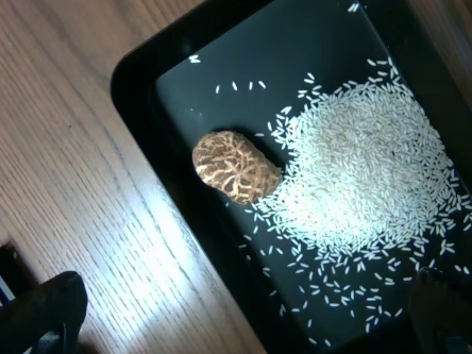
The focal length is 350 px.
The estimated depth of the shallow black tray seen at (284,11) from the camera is 24.5 centimeters.
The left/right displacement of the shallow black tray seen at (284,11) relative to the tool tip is 2.6 centimeters right.
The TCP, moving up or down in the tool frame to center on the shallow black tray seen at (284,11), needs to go 6.3 centimeters up.
